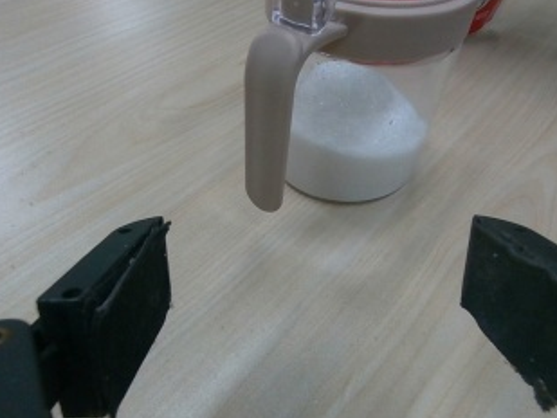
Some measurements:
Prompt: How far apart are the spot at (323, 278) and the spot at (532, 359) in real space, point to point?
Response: Roughly 9.8 centimetres in a straight line.

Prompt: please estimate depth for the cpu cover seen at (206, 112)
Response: The camera can't see the cpu cover from here.

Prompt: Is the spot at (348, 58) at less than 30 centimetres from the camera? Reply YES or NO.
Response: YES

